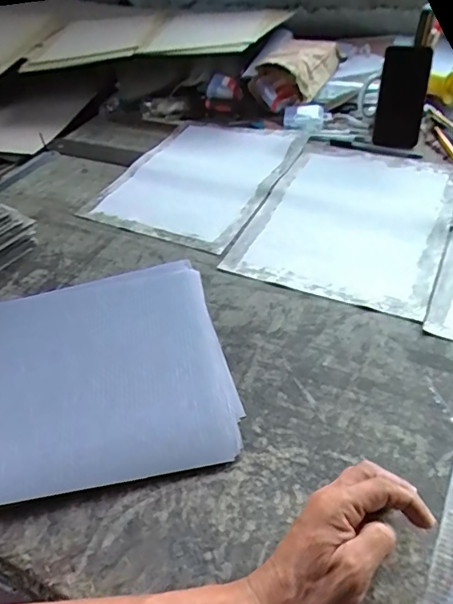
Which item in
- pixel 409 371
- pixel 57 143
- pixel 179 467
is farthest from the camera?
pixel 57 143

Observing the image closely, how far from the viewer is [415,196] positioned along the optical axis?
2.304ft

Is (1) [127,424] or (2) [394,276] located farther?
(2) [394,276]

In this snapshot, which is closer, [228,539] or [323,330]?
[228,539]

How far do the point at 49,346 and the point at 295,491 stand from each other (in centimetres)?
29.4

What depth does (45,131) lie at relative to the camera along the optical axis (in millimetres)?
1017

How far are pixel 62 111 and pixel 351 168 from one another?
63.4 centimetres

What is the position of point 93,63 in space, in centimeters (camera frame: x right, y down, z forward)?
(-24.9, -44.5, 92.2)

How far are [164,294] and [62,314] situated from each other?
12.0 cm

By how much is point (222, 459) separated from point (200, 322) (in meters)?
0.170

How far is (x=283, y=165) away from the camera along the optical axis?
0.806 metres

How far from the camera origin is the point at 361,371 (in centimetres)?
49.7

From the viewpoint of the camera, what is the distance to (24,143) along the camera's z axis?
0.982 metres

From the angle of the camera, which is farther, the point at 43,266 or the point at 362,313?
the point at 43,266

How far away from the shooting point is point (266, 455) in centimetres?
43.9

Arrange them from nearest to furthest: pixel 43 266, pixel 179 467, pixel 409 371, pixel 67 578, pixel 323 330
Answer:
pixel 67 578 → pixel 179 467 → pixel 409 371 → pixel 323 330 → pixel 43 266

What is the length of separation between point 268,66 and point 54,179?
457 millimetres

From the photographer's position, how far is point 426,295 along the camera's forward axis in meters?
0.564

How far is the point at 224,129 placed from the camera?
2.989 feet

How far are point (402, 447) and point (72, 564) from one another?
295 millimetres

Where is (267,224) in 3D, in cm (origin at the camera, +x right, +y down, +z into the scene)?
(5.8, -10.9, 69.0)

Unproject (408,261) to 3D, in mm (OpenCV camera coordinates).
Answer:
(225, -50, 602)

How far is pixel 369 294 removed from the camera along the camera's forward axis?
1.877 ft
